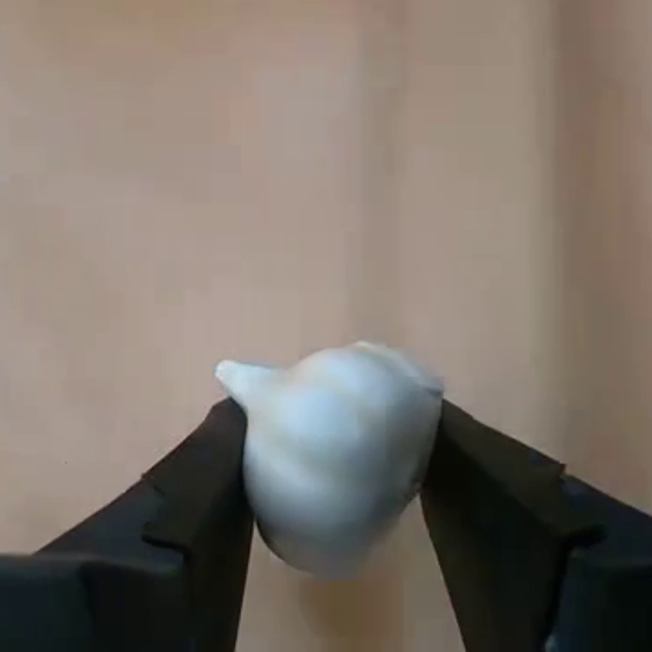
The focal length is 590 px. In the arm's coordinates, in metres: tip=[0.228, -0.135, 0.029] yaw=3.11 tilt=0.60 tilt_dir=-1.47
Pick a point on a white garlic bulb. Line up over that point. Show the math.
White garlic bulb: pixel (339, 410)
Where the gripper would land: (328, 434)
Offset right in the picture ≈ 0.002 m
Offset up in the picture ≈ 0.002 m
Picture right, in the arm's axes = (cos(yaw), sin(yaw)) = (cos(3.11), sin(3.11)) = (-1.000, 0.032)
Picture up, in the arm's axes = (-sin(yaw), cos(yaw)) = (-0.032, -1.000)
Move = offset right * picture right + offset up * picture up = 0.002 * (-1.000, 0.032) + 0.002 * (-0.032, -1.000) = (-0.002, -0.002) m
Goal = tip + move = (0.228, -0.135) + (-0.002, -0.002) = (0.226, -0.137) m
Length of the move = sqrt((-0.002)^2 + (-0.002)^2) = 0.003 m
Lined up to begin with (within 0.02 m)? 0.003 < 0.02, so yes
